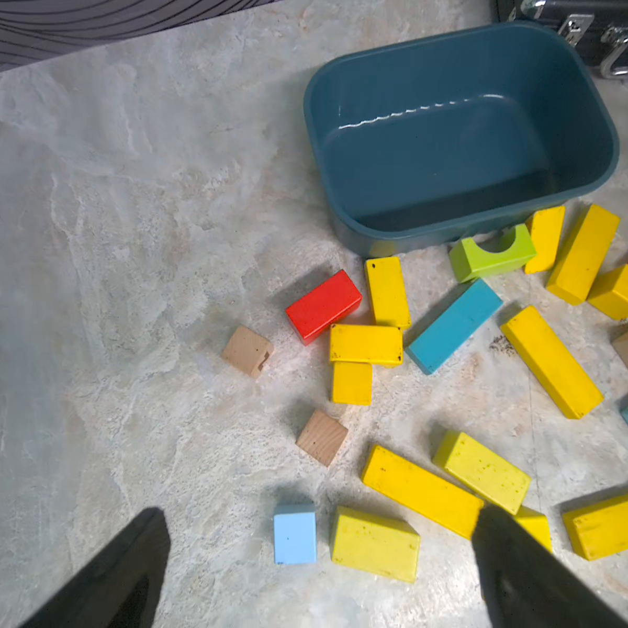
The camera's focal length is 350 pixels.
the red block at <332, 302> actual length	2.3 in
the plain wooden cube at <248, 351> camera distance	10.7 in
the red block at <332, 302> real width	1.2 in
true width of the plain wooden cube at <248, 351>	1.3 in
